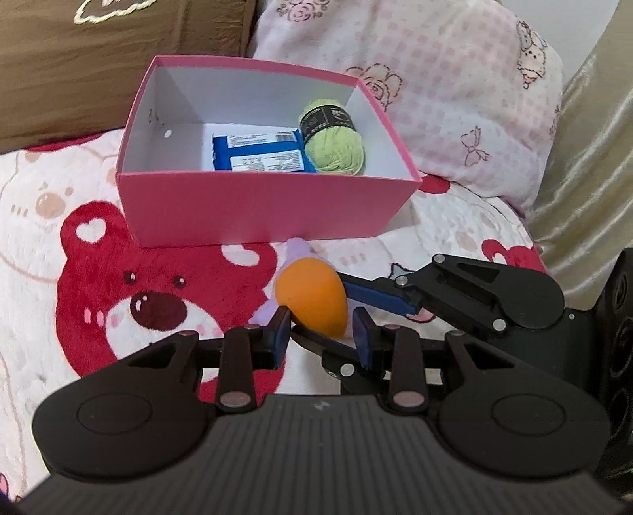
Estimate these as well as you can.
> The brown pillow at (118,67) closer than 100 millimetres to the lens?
no
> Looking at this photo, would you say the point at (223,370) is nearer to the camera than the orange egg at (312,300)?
yes
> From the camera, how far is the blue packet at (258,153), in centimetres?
34.0 centimetres
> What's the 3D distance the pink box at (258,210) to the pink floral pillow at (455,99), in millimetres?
381 millimetres
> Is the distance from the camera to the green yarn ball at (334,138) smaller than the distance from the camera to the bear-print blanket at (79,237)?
no
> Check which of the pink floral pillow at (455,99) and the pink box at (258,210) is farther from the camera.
the pink floral pillow
